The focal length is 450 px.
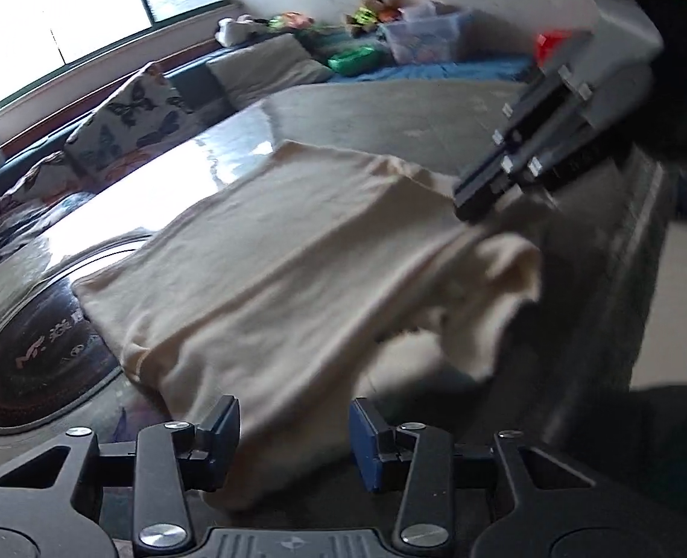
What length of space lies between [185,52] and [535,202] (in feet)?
9.354

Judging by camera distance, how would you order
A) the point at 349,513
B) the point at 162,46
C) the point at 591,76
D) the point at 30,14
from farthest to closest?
1. the point at 162,46
2. the point at 30,14
3. the point at 591,76
4. the point at 349,513

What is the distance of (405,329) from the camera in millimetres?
210

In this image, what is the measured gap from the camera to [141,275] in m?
0.352

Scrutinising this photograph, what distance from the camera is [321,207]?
35.3 centimetres

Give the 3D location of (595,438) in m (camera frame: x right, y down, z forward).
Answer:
(0.106, 0.064, 0.155)

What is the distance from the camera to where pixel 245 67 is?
219.9 cm

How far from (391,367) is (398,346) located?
0.043 feet

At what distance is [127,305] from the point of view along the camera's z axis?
0.318 m

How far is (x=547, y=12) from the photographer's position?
5.416 feet

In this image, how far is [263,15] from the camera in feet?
9.298

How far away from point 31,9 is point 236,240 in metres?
2.978

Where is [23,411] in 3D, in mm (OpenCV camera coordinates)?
(-230, 95, 252)

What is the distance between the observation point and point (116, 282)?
1.159ft

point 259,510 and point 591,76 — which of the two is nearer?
point 259,510

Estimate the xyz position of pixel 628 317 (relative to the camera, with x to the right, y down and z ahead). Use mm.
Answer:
(146, 17, 194)

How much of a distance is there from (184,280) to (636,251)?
1.022 feet

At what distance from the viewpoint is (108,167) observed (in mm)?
1797

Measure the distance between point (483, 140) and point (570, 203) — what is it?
0.143 m

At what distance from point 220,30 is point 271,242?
2.562 meters

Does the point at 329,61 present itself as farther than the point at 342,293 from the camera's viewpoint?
Yes

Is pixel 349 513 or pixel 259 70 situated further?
pixel 259 70

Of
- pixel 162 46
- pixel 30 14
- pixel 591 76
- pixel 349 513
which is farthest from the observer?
pixel 162 46
